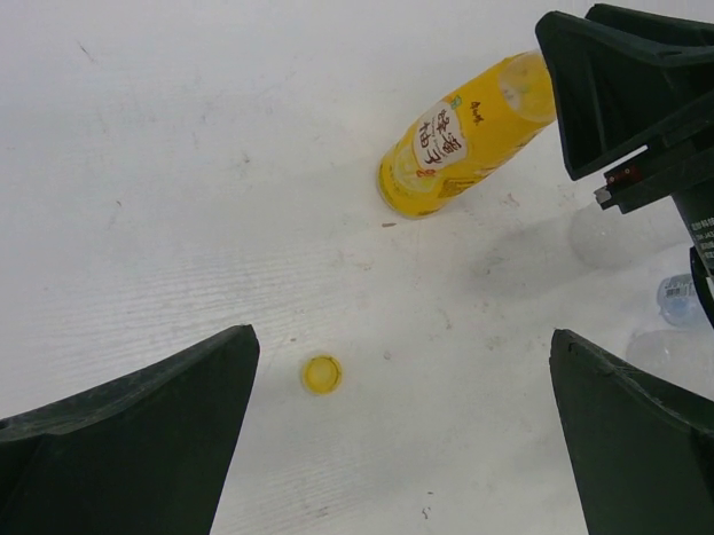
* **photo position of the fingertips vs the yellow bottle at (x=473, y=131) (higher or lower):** lower
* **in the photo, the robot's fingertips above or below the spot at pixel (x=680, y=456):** above
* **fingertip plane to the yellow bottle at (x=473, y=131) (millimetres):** 168
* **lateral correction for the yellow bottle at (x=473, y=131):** right
